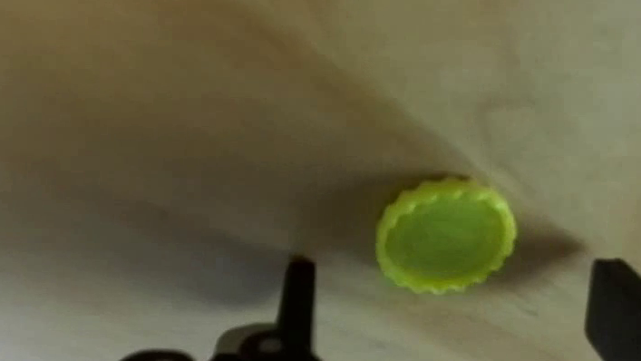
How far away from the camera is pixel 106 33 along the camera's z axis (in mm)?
122

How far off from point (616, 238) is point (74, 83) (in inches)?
4.99

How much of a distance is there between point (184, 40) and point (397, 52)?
4.0cm

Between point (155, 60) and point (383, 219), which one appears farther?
point (383, 219)

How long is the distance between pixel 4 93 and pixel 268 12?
2.10 inches

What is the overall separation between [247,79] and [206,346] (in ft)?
0.276

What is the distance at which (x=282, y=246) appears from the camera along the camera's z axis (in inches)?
6.18

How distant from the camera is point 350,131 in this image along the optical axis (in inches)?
5.42

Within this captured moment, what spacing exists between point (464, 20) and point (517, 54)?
0.043ft

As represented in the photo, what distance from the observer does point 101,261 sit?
15.8 cm

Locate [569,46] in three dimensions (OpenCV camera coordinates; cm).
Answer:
(4.8, -2.6, 12.7)

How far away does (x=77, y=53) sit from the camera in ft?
0.408

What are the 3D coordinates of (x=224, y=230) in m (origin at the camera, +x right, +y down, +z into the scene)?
(-0.022, 0.012, 0.153)

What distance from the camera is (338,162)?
5.61 inches

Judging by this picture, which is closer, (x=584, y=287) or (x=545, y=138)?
(x=545, y=138)

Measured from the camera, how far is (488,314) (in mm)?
176

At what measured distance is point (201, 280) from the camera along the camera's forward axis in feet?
0.536

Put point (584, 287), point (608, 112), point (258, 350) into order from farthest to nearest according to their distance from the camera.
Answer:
point (584, 287)
point (608, 112)
point (258, 350)

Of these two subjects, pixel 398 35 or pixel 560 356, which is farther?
pixel 560 356

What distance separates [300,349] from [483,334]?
0.082 metres

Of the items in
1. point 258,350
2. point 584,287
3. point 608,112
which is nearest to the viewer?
point 258,350

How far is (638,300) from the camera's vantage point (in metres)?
0.136

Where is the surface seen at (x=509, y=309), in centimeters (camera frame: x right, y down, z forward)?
(5.1, 3.5, 17.6)
